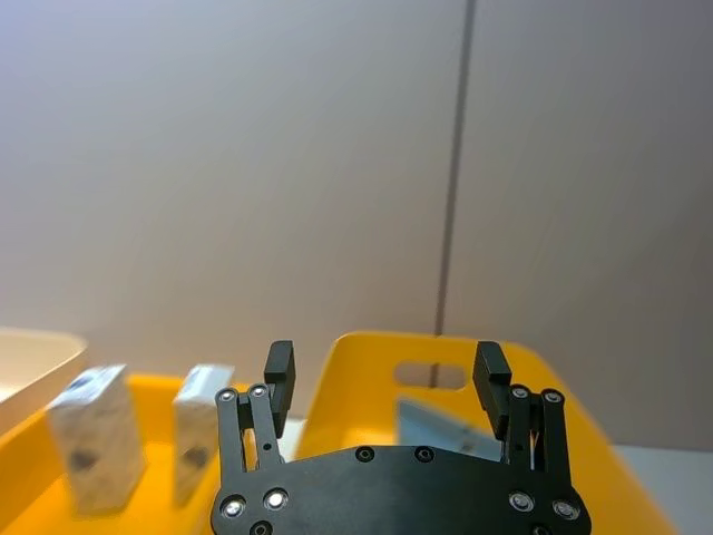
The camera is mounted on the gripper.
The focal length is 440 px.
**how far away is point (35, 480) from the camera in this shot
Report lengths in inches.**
I'd say 14.2 inches.

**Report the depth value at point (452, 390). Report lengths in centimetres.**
It's roughly 47.1 centimetres from the lens.

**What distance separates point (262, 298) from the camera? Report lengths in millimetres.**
Approximately 480 millimetres.

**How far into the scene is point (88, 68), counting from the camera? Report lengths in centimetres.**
43.5 centimetres from the camera.

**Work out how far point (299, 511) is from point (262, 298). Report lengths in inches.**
roughly 15.3 inches

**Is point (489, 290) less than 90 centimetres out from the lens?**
yes

